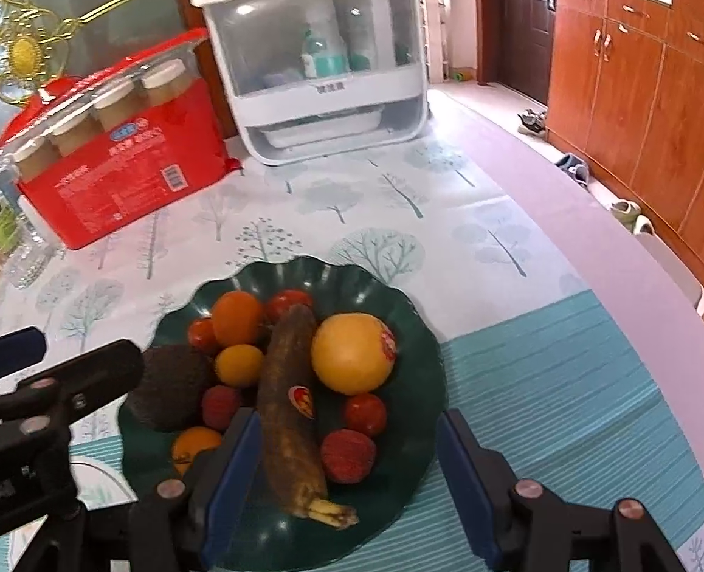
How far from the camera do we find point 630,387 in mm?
219

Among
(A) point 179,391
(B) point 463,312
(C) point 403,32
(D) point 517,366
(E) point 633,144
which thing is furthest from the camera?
(E) point 633,144

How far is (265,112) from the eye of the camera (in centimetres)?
40.8

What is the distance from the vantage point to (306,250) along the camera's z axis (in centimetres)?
36.0

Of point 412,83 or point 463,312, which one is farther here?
point 412,83

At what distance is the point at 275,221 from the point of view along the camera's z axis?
0.399 m

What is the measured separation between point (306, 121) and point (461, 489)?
17.97 inches

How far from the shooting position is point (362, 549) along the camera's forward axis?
0.180m

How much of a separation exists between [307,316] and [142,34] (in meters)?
0.580

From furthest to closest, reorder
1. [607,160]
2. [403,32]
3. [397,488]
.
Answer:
1. [607,160]
2. [403,32]
3. [397,488]

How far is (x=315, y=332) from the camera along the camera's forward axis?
0.248 meters

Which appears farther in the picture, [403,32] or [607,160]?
[607,160]

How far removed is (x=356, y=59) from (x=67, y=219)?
17.13 inches

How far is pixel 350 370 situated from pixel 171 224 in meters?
0.343

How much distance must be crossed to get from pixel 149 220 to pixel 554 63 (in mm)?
2090

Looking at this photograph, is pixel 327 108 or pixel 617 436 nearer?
pixel 617 436

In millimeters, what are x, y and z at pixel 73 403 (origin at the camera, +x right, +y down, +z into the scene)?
(-81, 32, 82)

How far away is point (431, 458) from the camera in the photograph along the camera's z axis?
0.623 ft

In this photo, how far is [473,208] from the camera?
373 millimetres

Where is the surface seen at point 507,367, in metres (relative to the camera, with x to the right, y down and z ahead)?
(0.114, 0.058, 0.249)

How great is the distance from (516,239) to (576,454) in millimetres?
211

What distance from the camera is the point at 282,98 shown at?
39.7 centimetres

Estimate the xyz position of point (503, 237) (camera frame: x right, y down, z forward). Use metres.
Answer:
(0.147, -0.049, 0.340)
